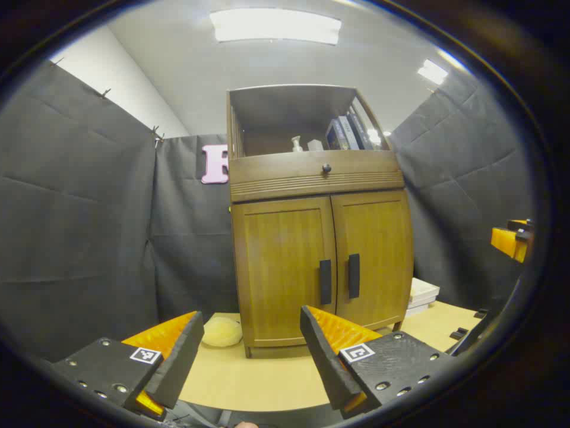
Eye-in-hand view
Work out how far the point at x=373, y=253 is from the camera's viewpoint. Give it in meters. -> It's roughly 0.494 meters from the lens.
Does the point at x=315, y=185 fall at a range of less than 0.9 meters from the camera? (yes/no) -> yes
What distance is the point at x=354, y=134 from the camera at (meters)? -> 0.729 meters, roughly.
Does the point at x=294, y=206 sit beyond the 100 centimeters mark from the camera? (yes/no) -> no
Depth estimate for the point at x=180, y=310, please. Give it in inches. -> Its depth is about 38.3 inches.
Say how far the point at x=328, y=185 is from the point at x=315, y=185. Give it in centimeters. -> Best guess: 3.8 centimeters.
